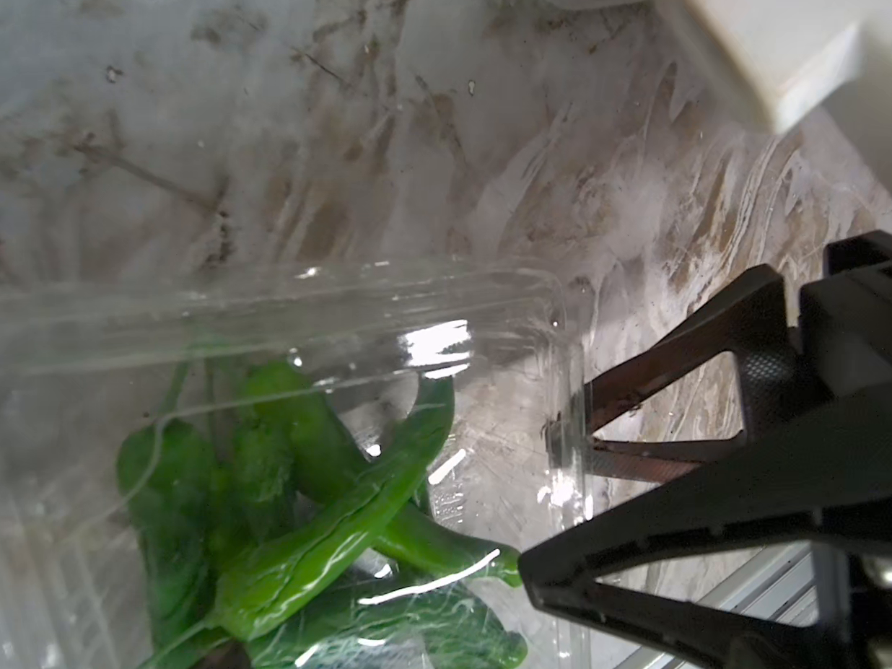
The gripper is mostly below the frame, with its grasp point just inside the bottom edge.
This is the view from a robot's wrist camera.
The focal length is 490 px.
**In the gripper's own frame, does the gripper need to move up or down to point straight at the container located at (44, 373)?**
Up.

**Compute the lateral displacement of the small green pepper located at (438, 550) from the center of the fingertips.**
Left 1.5 centimeters.

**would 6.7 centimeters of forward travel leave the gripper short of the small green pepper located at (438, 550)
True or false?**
False.

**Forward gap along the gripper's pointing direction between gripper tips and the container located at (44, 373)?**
About 5.5 centimeters.

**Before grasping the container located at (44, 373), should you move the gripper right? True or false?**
False.

